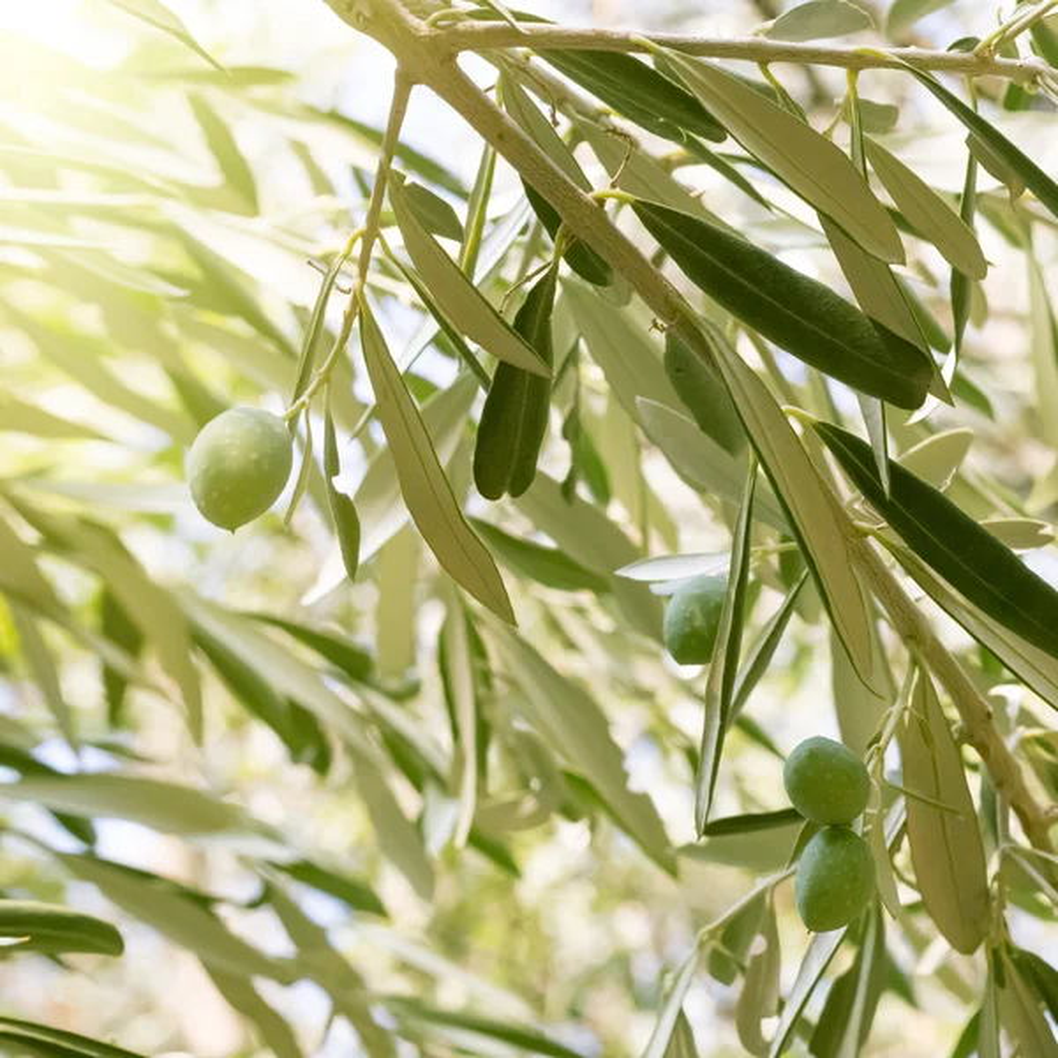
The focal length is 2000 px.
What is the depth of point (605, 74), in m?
0.36
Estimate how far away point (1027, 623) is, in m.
0.33
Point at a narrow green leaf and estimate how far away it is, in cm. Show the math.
Pixel: (723, 660)
Opposite edges: (699, 836), (755, 462)
Size in the image = √((755 − 699)² + (836 − 462)²) = 378 px
Actual size ≈ 6.1 cm
Distance from the camera = focal length × actual size / size in the image = 2000 × 6.1 / 378 = 32.3 cm
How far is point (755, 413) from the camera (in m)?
0.32
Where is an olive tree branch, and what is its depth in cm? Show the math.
Pixel: (734, 48)
Opposite edges: (432, 32), (1046, 69)
Size in the image = √((1046 − 432)² + (69 − 32)²) = 615 px
Actual size ≈ 10.0 cm
Distance from the camera = focal length × actual size / size in the image = 2000 × 10.0 / 615 = 32.5 cm
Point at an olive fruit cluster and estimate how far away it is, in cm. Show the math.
Pixel: (836, 843)
Opposite edges: (824, 739), (836, 928)
Size in the image = √((836 − 824)² + (928 − 739)²) = 189 px
Actual size ≈ 3.2 cm
Distance from the camera = focal length × actual size / size in the image = 2000 × 3.2 / 189 = 33.9 cm
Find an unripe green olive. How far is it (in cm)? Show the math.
Pixel: (238, 466)
Opposite edges: (212, 522), (267, 411)
Size in the image = √((267 − 212)² + (522 − 411)²) = 124 px
Actual size ≈ 2.1 cm
Distance from the camera = focal length × actual size / size in the image = 2000 × 2.1 / 124 = 33.9 cm
